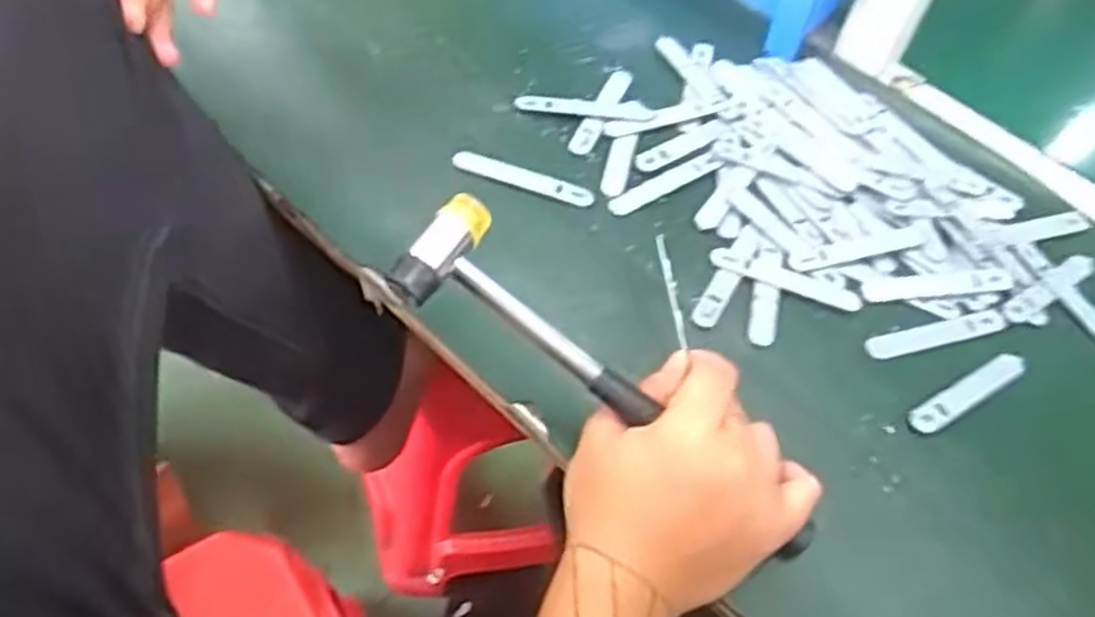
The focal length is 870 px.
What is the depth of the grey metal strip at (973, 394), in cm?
51.6
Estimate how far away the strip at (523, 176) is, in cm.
57.7
